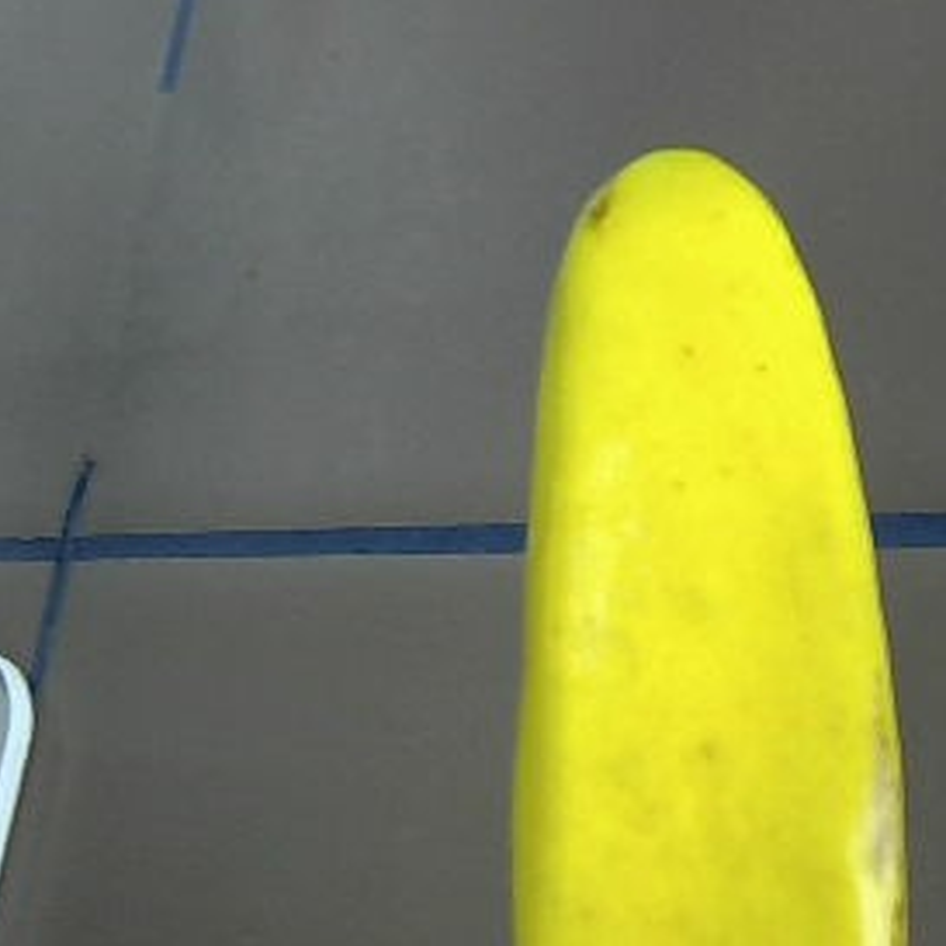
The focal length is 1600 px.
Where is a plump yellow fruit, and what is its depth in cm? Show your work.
Location: (715, 933)
Endpoints: (521, 758), (899, 758)
Size in pixels = 899 - 521 = 378 px
Physical size ~ 2.9 cm
Distance = focal length * physical size / size in pixels = 1600 * 2.9 / 378 = 12.3 cm
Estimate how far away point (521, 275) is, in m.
0.548
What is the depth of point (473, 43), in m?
0.595
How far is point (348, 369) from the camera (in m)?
0.584
